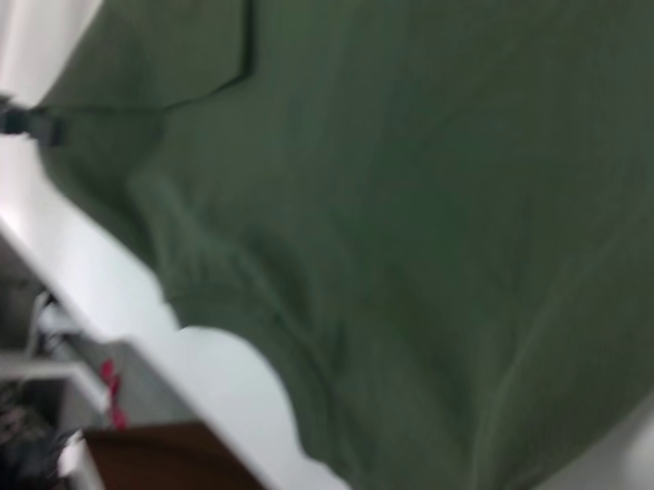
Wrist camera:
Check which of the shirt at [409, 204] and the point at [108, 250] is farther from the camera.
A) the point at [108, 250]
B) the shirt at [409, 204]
A)
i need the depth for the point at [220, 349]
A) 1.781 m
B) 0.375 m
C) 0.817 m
B)
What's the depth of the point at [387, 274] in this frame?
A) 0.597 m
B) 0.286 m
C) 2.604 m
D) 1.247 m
B)
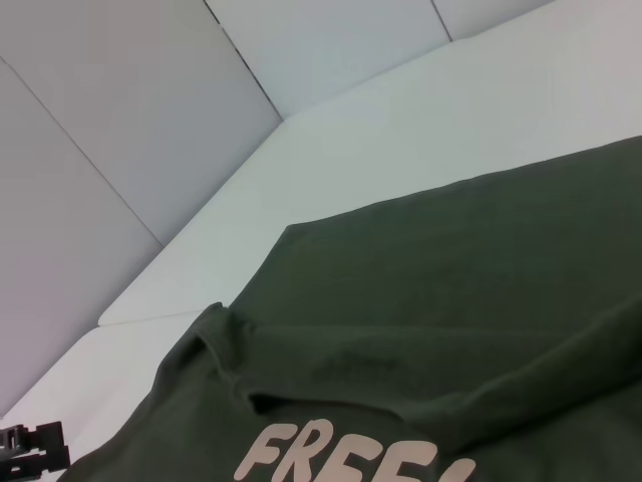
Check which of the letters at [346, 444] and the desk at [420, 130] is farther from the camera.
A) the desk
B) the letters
A)
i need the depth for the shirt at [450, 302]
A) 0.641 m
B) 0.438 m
B)
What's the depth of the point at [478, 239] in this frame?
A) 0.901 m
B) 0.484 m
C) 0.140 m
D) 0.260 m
B)
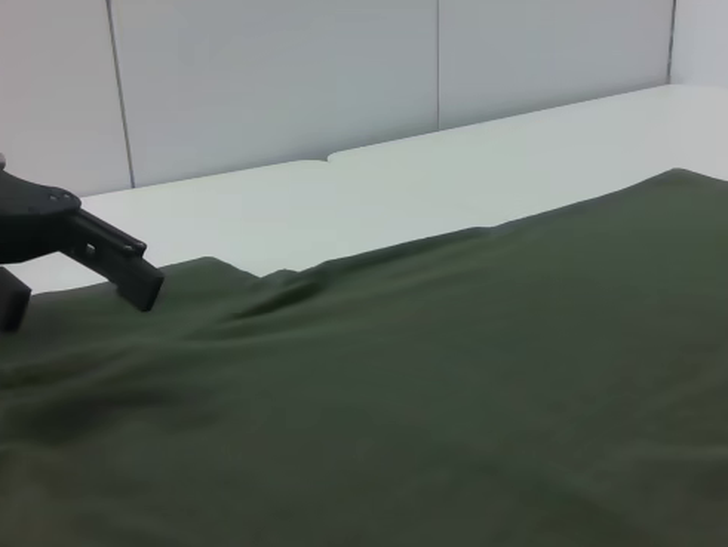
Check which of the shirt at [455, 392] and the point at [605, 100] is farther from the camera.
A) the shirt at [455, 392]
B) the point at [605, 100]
B)
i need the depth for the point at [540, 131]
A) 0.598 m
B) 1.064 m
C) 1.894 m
B)
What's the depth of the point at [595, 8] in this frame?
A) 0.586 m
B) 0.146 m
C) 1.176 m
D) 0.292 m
C)
